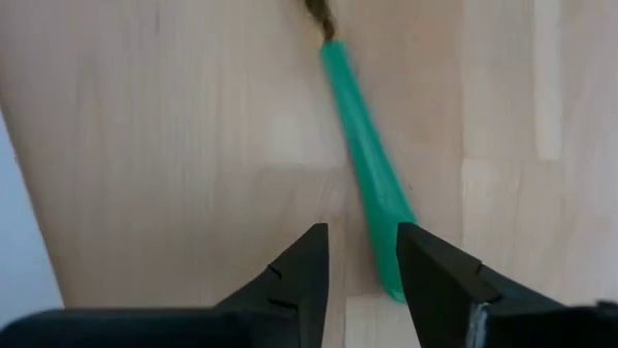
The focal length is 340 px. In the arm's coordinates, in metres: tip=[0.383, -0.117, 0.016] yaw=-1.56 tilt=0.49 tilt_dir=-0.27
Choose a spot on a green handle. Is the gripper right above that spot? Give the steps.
Green handle: at (388, 211)
Where the gripper would land: (346, 239)
Error right in the picture ≈ 0.015 m
Error up in the picture ≈ 0.011 m
Picture right, in the arm's axes = (cos(yaw), sin(yaw)) = (cos(-1.56), sin(-1.56)) = (0.011, -1.000)
Picture up, in the arm's axes = (-sin(yaw), cos(yaw)) = (1.000, 0.011)
Move = error right × picture right + error up × picture up = 0.015 × (0.011, -1.000) + 0.011 × (1.000, 0.011) = (0.011, -0.015) m
Goal = tip + move = (0.383, -0.117) + (0.011, -0.015) = (0.394, -0.132) m
Distance to move = √(0.011² + (-0.015)²) = 0.019 m
Lined up (within 0.02 m)? 0.019 < 0.02, so yes
